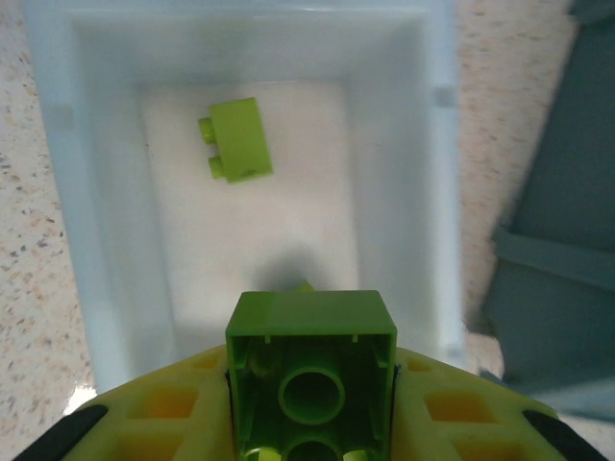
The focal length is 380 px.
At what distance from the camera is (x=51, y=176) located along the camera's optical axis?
6.54 inches

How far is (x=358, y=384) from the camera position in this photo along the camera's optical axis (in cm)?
7.8

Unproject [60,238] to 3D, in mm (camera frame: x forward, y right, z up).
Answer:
(170, -114, -4)

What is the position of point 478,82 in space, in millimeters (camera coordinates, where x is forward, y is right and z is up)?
(205, 94, 82)

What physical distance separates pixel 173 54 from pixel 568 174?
0.195 meters

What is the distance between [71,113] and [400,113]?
104 mm

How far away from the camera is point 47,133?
0.324 ft

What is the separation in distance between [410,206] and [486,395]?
83 mm

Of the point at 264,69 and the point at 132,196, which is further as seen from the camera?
the point at 264,69

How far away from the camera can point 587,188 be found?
0.178m

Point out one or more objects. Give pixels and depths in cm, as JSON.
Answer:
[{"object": "white bin", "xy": [81, 192], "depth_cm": 10.1}, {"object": "lime green brick", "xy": [311, 339], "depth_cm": 7.9}]

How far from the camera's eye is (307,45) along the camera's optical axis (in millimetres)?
134

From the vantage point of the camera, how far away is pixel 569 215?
7.24 inches

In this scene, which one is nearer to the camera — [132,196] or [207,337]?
[132,196]

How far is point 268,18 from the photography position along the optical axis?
0.107m

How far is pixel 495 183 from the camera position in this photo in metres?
0.216

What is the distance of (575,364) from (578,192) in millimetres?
83
